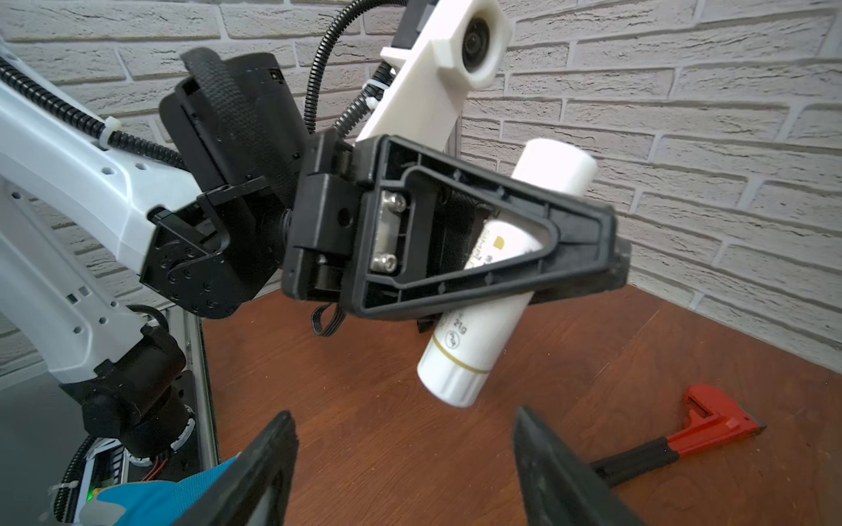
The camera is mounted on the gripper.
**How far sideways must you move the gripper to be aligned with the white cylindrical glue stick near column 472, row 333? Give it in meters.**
0.024 m to the right.

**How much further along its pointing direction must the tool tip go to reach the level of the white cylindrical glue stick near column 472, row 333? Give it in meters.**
0.016 m more.

